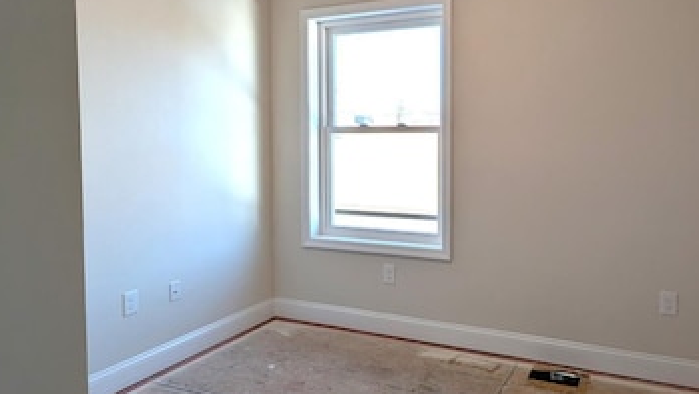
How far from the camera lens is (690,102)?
216 centimetres

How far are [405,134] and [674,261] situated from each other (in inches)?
68.1

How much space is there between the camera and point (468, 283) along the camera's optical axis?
2890 mm

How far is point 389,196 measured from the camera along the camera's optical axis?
332 centimetres

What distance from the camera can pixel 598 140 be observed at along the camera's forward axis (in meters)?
2.41

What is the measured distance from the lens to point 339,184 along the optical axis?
3533mm

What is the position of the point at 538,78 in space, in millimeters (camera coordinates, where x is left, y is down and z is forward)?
(-1064, -662, 2537)

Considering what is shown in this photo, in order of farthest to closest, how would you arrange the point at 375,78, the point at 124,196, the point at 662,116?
1. the point at 375,78
2. the point at 124,196
3. the point at 662,116

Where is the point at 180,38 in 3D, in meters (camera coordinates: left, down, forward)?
(0.93, -0.91, 2.90)

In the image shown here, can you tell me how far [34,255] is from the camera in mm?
914

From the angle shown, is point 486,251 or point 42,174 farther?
point 486,251

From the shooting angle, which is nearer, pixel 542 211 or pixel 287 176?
pixel 542 211

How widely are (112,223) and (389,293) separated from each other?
1612mm

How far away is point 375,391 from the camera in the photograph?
252 cm

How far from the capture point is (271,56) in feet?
11.4

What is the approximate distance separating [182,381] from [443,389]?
138cm

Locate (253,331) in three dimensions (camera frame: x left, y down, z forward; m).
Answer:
(0.60, 0.89, 3.43)

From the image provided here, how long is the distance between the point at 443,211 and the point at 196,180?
1501 millimetres

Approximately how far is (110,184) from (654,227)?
2.79 meters

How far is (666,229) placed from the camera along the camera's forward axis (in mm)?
2290

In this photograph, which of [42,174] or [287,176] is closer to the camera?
[42,174]

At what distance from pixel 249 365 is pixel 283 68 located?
1916 mm

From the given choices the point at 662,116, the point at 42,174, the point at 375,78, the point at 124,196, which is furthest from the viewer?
the point at 375,78
